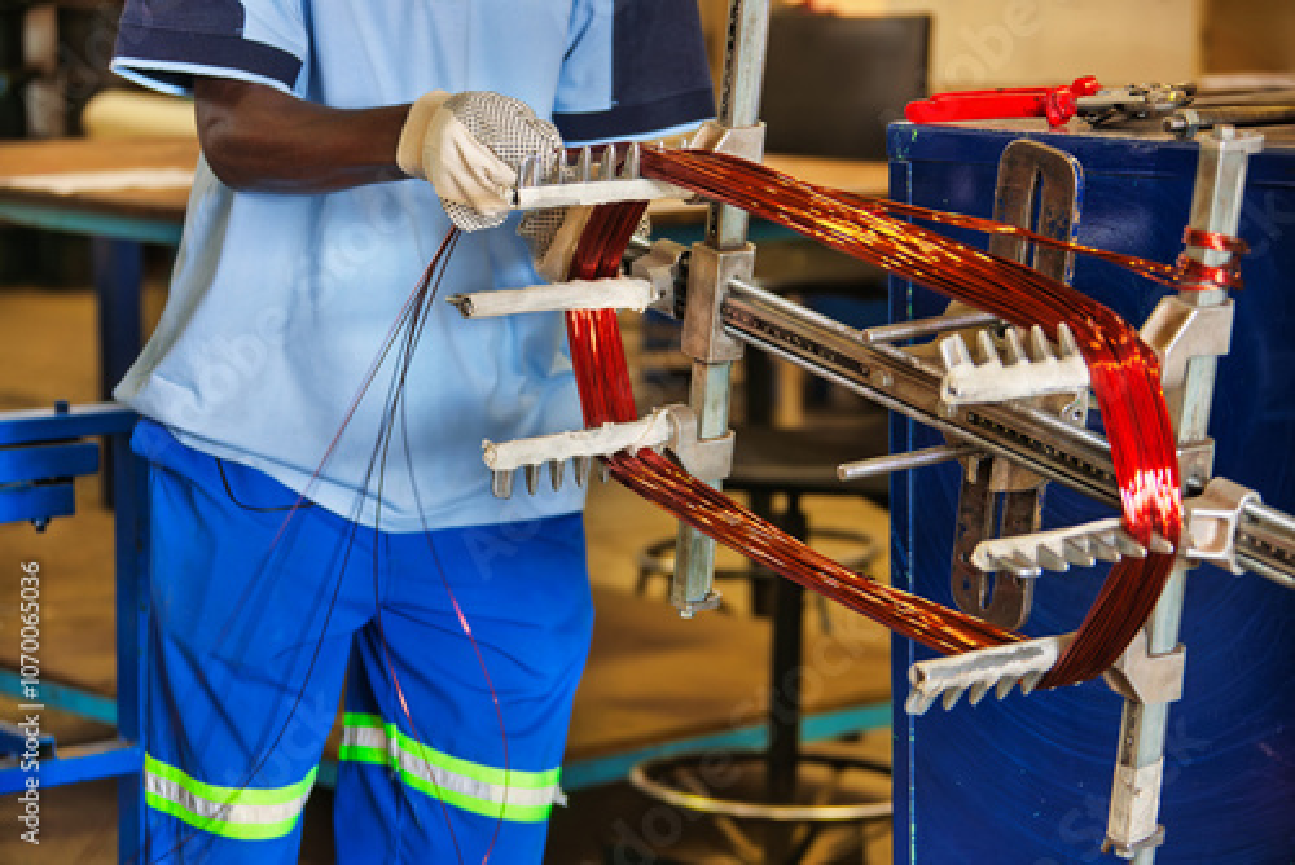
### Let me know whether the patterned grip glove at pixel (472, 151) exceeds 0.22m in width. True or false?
false

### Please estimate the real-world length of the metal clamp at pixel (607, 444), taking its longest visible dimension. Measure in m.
Probably 0.21m.

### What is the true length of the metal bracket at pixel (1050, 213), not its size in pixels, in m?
I make the metal bracket at pixel (1050, 213) about 0.41m.

